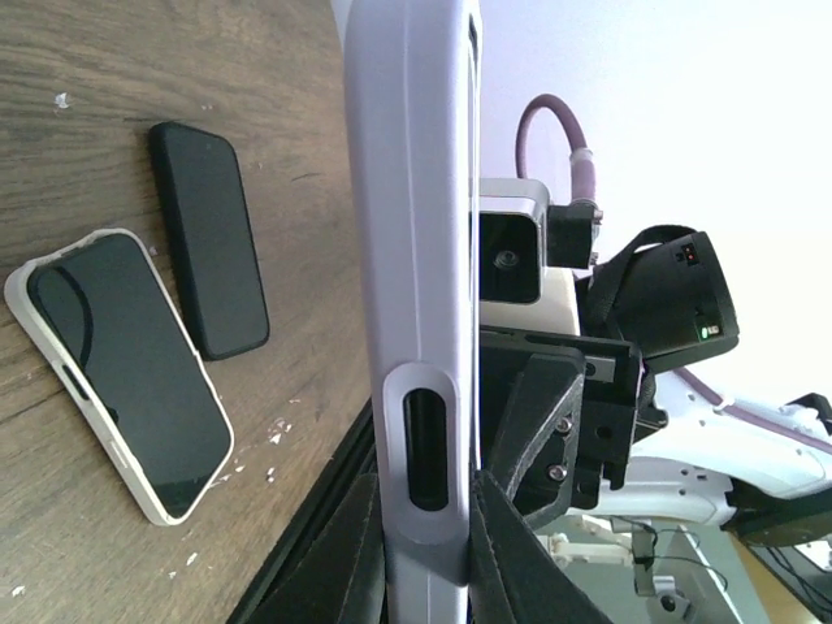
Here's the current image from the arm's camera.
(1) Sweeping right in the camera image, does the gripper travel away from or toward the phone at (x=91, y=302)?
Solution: away from
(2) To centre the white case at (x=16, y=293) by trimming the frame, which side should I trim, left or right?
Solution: right
